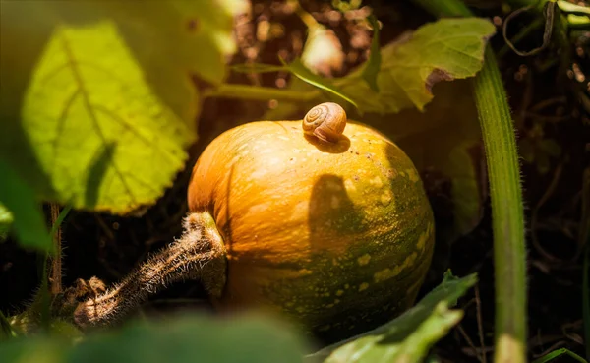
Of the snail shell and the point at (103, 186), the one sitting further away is the snail shell.
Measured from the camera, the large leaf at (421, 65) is 61 cm away.
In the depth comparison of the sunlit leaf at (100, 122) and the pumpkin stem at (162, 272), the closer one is the sunlit leaf.
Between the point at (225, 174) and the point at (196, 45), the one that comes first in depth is the point at (196, 45).
